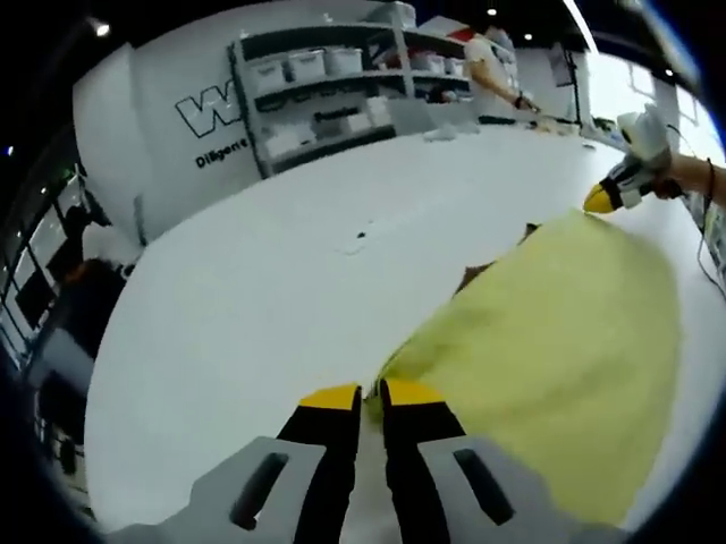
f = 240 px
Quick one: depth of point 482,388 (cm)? 11.3 centimetres
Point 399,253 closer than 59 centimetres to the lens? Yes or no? Yes
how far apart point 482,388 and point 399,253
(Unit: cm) 15.5 centimetres
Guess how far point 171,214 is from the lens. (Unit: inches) 65.2 inches
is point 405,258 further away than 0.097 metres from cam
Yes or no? Yes
